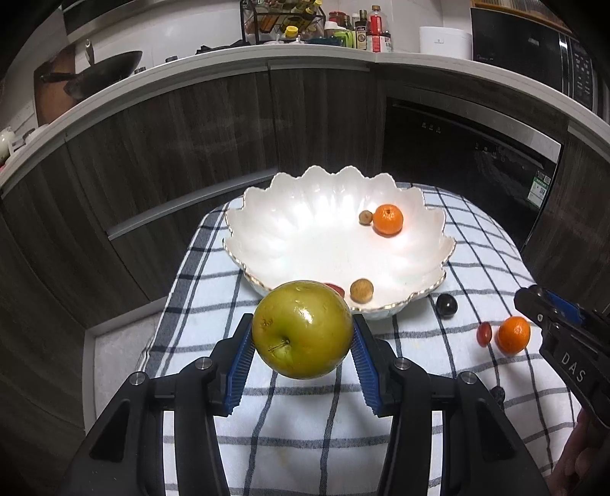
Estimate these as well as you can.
### Could you figure out which of the green apple seen at [302, 329] and the checked cloth seen at [305, 427] is farther away?
A: the green apple
B: the checked cloth
B

### To pick up the green apple seen at [302, 329], how wide is it across?
A: 0.044 m
B: 0.191 m
C: 0.021 m
D: 0.092 m
A

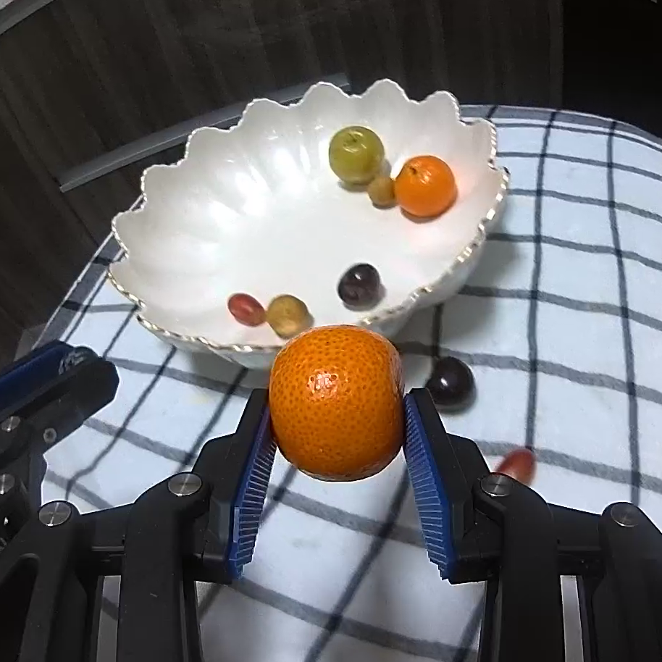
### To pick up the round orange mandarin seen at [336, 402], how wide is it across?
A: 0.034 m
B: 0.021 m
A

